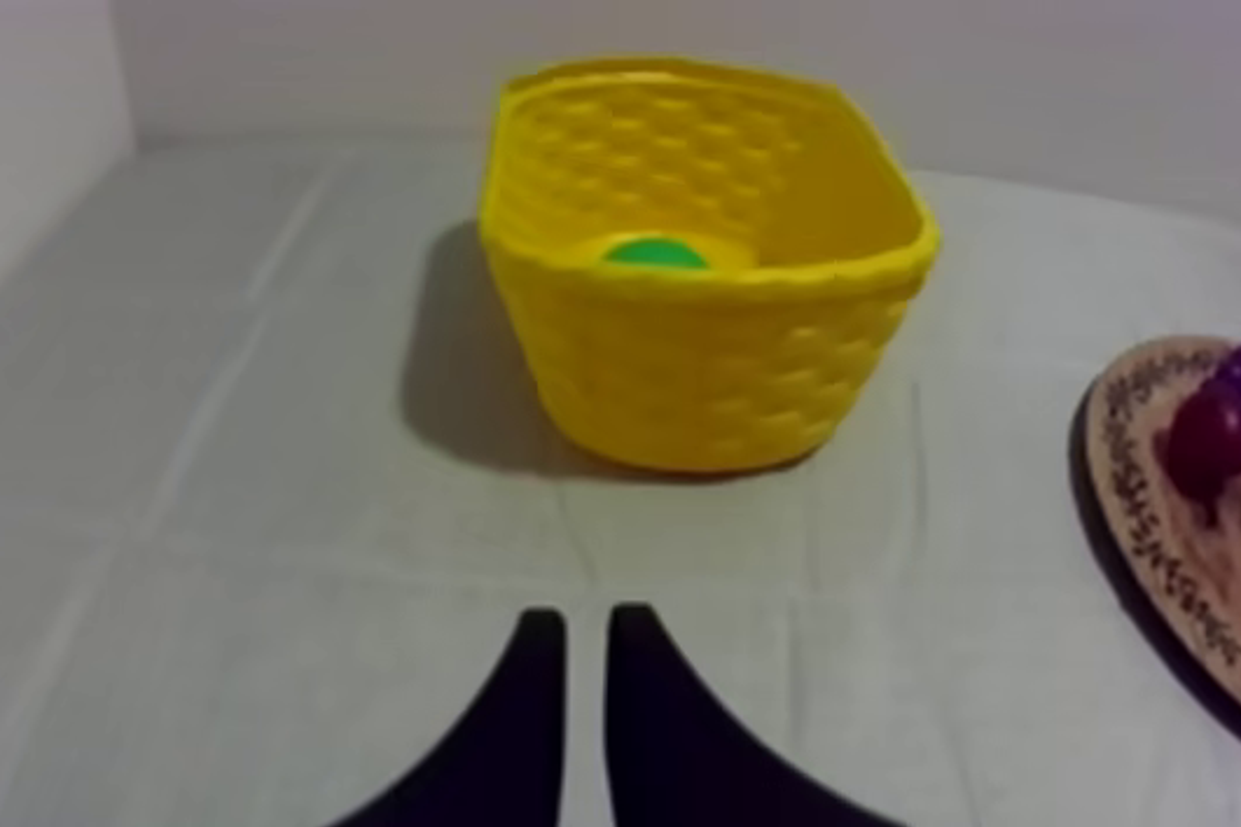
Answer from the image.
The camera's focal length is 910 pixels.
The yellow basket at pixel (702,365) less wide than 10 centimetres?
No.
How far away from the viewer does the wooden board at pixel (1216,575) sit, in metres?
That's 0.346 metres.
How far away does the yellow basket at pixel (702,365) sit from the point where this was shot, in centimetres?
Somewhere near 34.1 centimetres.
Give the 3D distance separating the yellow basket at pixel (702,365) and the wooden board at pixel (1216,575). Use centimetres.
roughly 27.1 centimetres
